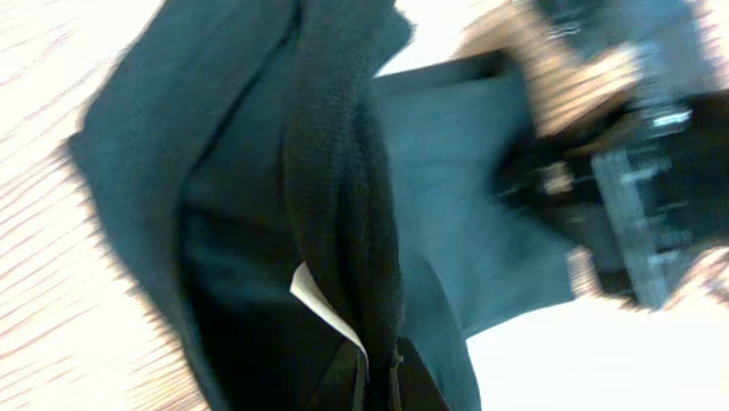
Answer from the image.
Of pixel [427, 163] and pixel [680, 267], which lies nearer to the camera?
That's pixel [680, 267].
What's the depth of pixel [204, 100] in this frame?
I'd estimate 21.8 cm.
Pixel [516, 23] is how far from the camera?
It's roughly 24.5 cm from the lens.
